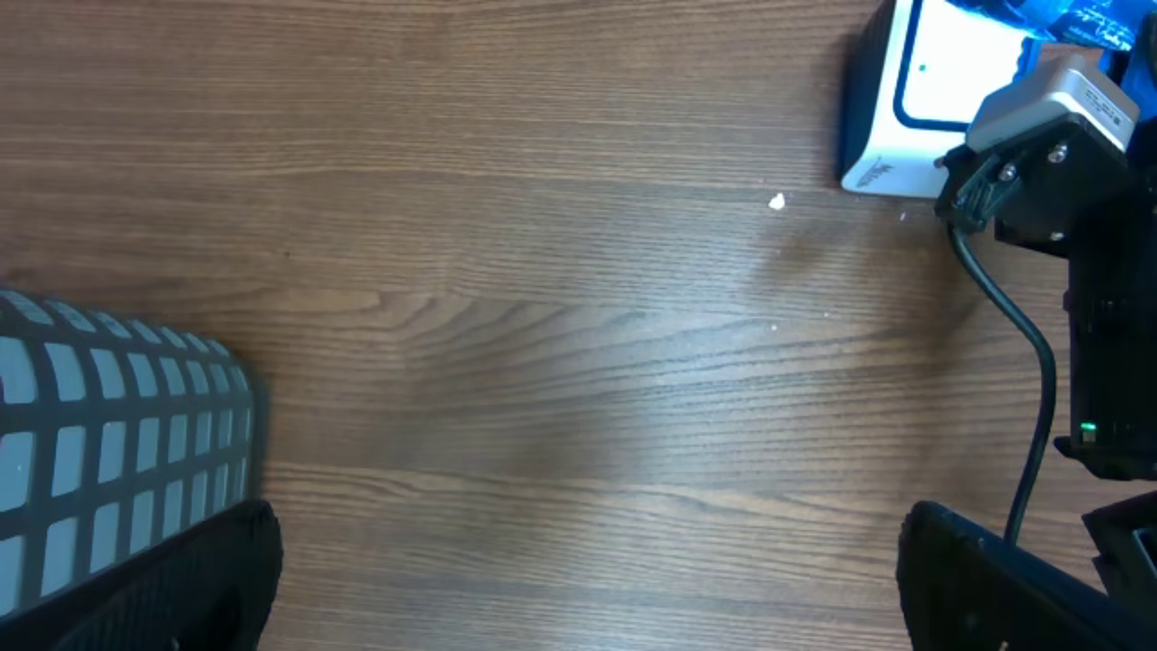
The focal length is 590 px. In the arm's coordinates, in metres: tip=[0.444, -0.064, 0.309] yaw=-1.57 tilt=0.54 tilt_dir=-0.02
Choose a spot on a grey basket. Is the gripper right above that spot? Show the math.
Grey basket: at (131, 398)
Where the gripper would land: (573, 416)
Offset right in the image ≈ -0.196 m
Offset up in the image ≈ 0.016 m
Image right, in the arm's axes = (cos(yaw), sin(yaw)) = (cos(-1.57), sin(-1.57)) = (0.001, -1.000)
Image up, in the arm's axes = (-sin(yaw), cos(yaw)) = (1.000, 0.001)
Move = offset right · image right + offset up · image up = -0.196 · (0.001, -1.000) + 0.016 · (1.000, 0.001) = (0.016, 0.196) m
Target = tip + move = (0.444, -0.064) + (0.016, 0.196) = (0.460, 0.132) m
Distance to move = √(0.016² + 0.196²) = 0.197 m
Lined up (within 0.02 m)? 0.197 ≥ 0.02, so no
